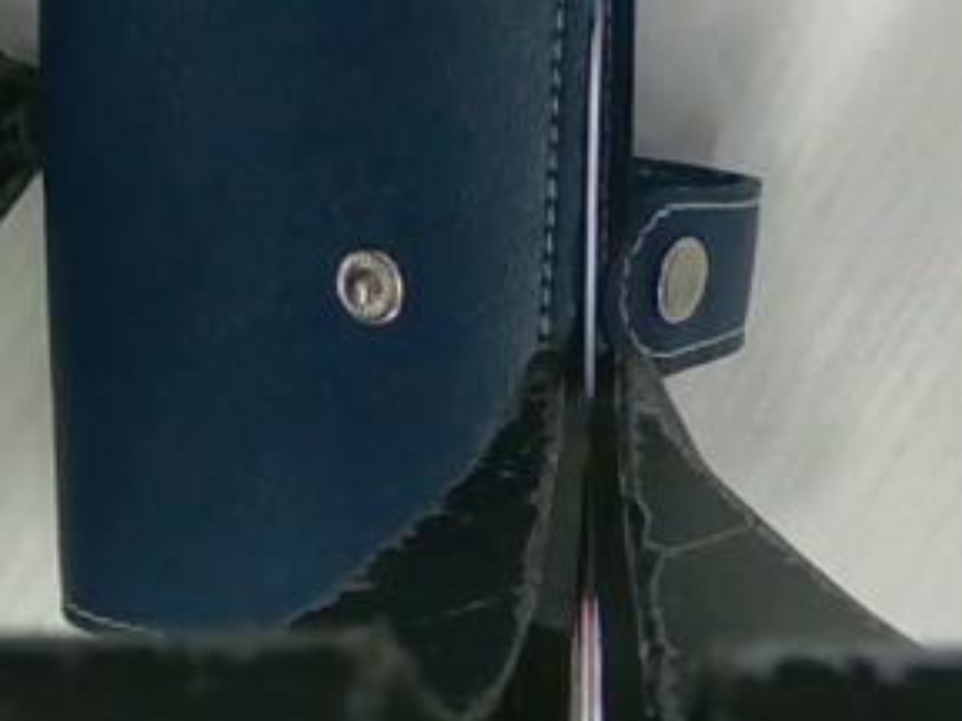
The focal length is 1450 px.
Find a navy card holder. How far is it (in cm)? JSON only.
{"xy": [359, 211], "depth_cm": 15.9}
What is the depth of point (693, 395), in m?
0.20
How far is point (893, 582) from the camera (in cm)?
20.3
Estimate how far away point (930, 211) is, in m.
0.19
